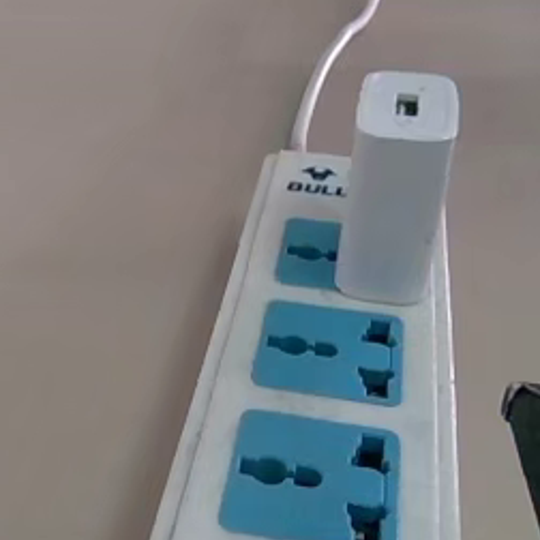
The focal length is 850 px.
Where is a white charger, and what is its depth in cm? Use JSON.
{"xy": [401, 187], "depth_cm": 19.6}
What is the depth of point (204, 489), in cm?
16.6
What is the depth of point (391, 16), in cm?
48.0
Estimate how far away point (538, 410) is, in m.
0.096
